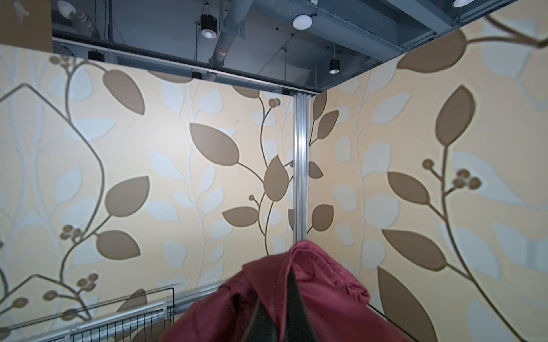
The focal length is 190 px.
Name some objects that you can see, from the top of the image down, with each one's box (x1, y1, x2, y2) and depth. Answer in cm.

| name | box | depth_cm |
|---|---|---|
| round white ceiling light | [293, 15, 312, 30] | 216.1 |
| black wire rack | [9, 287, 176, 342] | 43.9 |

